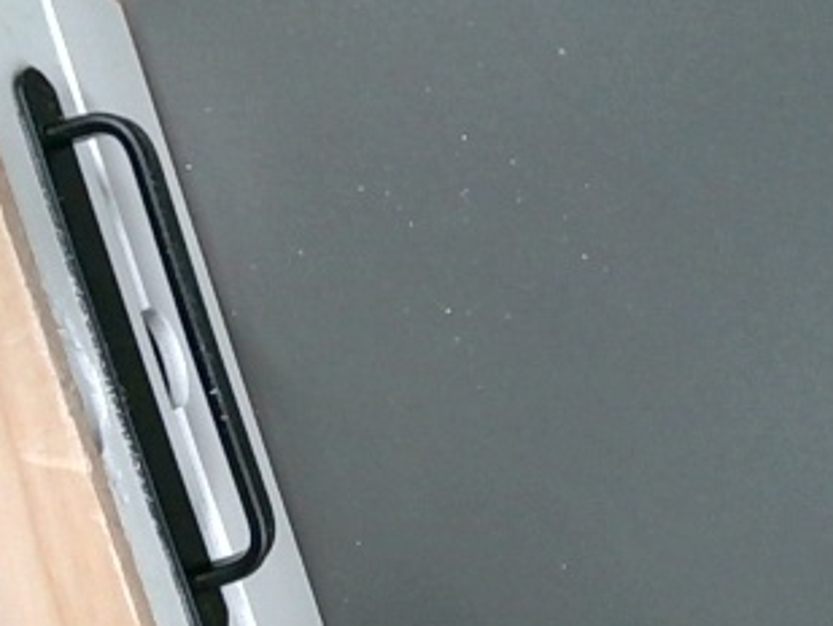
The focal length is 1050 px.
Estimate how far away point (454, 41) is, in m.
0.488
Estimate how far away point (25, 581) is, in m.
0.316
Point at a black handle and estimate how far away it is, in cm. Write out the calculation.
Pixel: (200, 576)
Edge pixels: (85, 118), (236, 582)
Size in pixels = √((236 − 85)² + (582 − 118)²) = 488 px
True size ≈ 16.6 cm
Distance from the camera = focal length × true size ÷ size in pixels = 1050 × 16.6 ÷ 488 = 35.7 cm
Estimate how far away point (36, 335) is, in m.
0.306
